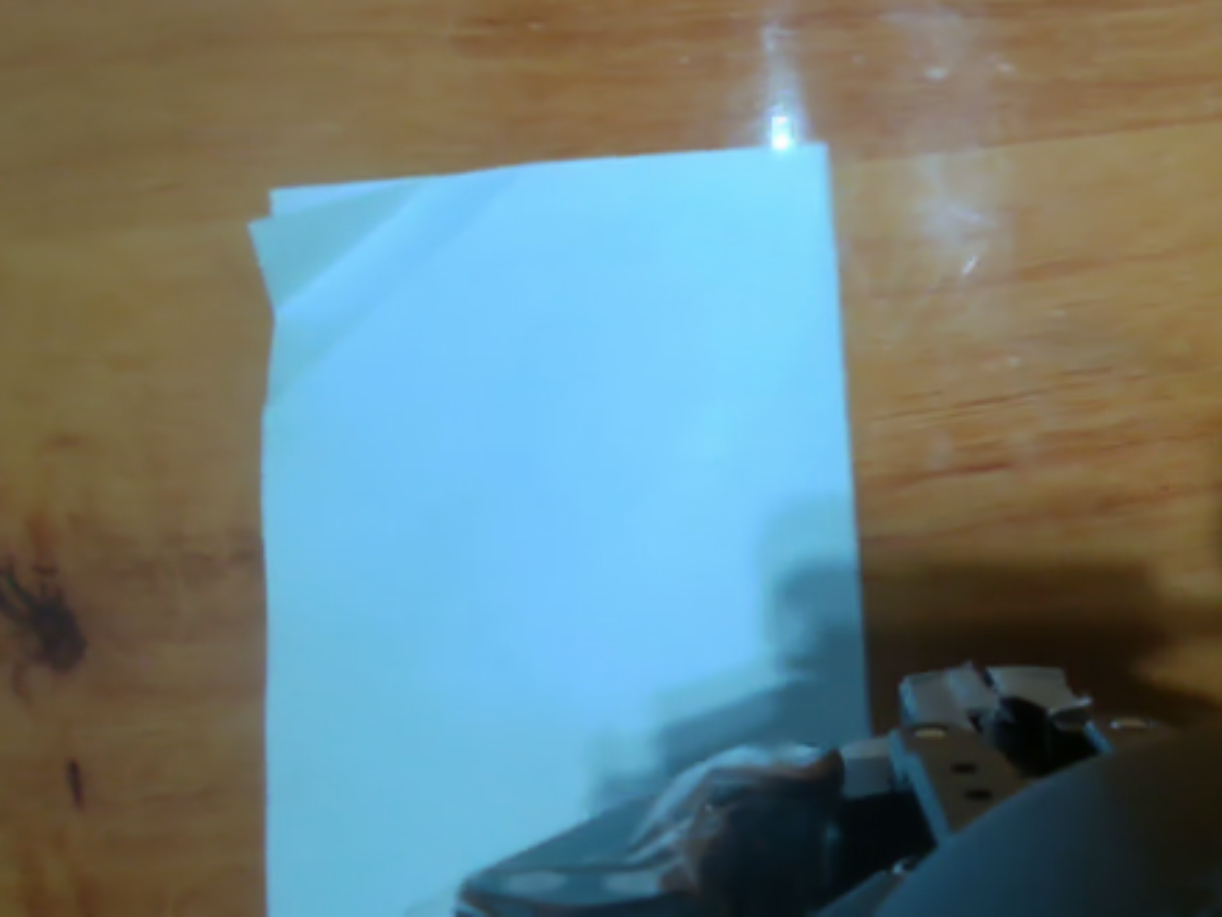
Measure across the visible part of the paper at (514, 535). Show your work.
Physical size ≈ 15.5 cm
Edge pixels: (267, 552), (851, 512)
Size in pixels = √((851 - 267)² + (552 - 512)²) = 585 px
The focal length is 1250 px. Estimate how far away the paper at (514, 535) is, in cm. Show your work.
Depth = focal length · physical size / size in pixels = 1250 · 15.5 / 585 = 33.1 cm
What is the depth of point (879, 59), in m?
0.326
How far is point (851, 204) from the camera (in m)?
0.327
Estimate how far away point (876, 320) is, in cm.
32.8
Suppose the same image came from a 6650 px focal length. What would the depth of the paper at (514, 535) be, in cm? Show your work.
Depth = focal length · physical size / size in pixels = 6650 · 15.5 / 585 = 176.2 cm
